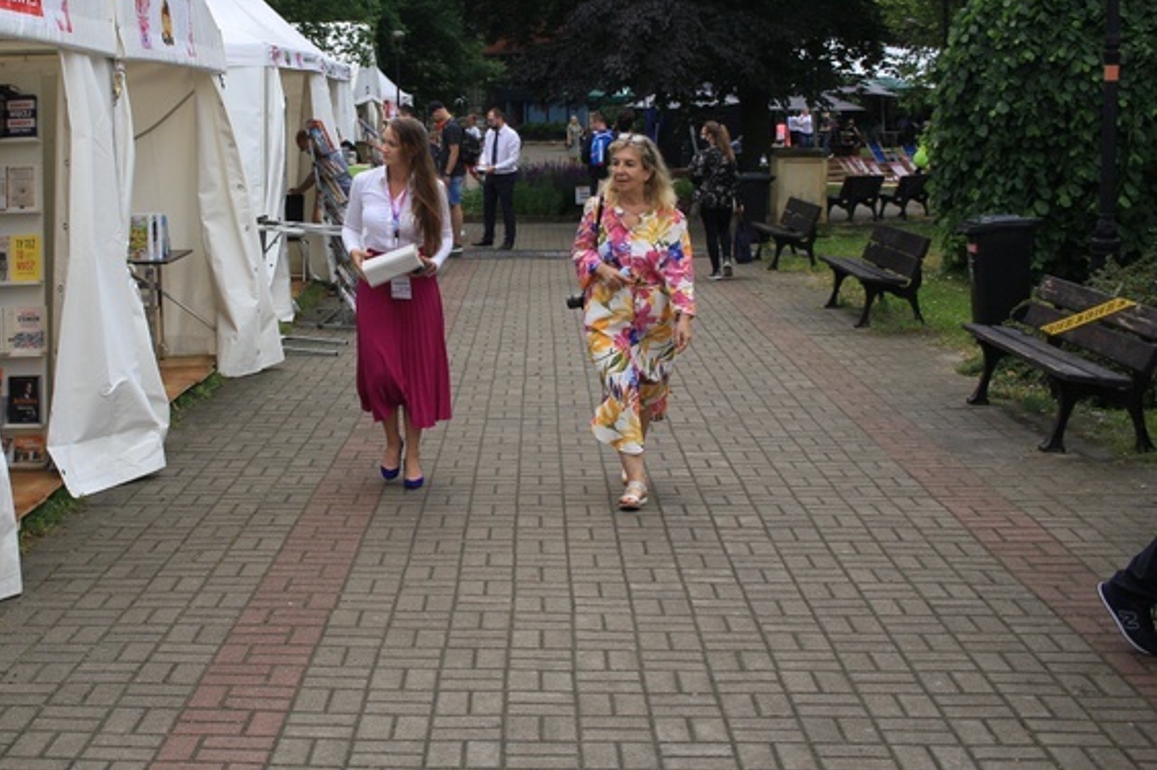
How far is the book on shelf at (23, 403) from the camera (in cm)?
806.2
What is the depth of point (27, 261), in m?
7.961
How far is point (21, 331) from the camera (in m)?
7.977
